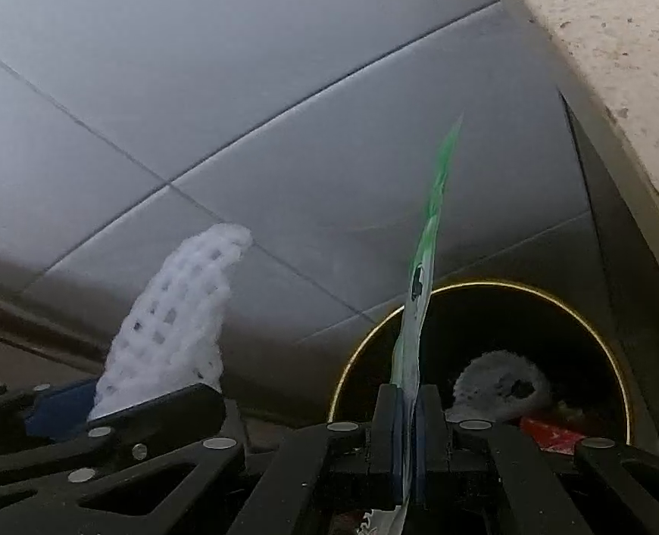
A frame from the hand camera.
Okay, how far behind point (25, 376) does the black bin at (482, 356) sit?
4.3 inches
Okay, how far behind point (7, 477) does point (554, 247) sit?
13.3 inches
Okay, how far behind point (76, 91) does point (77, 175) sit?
1.9 inches
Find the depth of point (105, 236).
13.6 inches
